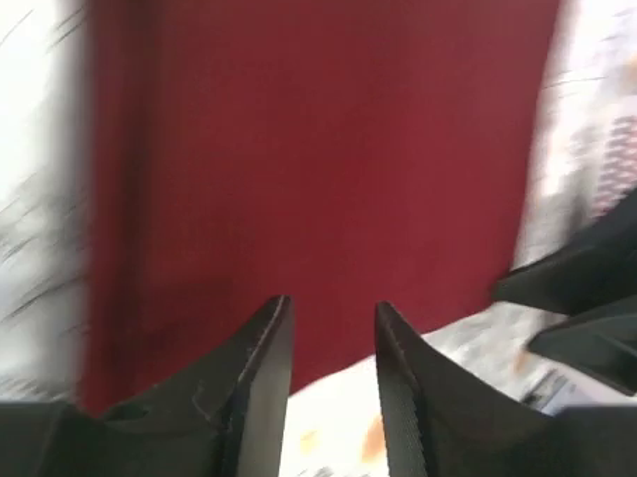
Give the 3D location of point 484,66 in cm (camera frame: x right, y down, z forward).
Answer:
(7.7, -8.0, 25.4)

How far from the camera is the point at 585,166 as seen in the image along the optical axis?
48.7 centimetres

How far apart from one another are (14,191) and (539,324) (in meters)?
0.498

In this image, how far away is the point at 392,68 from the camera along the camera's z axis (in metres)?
0.206

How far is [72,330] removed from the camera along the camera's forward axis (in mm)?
148

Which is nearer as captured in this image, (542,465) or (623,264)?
(542,465)

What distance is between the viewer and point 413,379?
0.290 feet

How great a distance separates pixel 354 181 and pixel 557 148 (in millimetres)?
269

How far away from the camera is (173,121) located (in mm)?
148

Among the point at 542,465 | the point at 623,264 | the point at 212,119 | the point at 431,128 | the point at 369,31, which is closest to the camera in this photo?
the point at 542,465

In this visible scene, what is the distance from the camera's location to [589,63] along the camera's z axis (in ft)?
1.346

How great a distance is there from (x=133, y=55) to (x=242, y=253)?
69 millimetres

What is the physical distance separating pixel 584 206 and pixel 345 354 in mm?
385

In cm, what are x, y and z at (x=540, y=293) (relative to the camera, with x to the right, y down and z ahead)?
(12.8, 3.2, 31.3)

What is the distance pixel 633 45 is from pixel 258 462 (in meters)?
0.545

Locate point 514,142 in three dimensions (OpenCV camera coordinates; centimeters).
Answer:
(10.6, -5.2, 29.6)

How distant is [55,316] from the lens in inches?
5.65

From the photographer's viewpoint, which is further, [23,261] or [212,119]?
[212,119]

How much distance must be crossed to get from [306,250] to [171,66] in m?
0.083

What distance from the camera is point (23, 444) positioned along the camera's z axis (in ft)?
0.107

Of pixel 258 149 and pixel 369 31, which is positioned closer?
pixel 258 149

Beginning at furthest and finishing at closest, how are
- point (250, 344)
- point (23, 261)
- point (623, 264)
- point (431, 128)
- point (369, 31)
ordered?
1. point (623, 264)
2. point (431, 128)
3. point (369, 31)
4. point (23, 261)
5. point (250, 344)

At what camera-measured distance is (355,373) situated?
27.6 cm
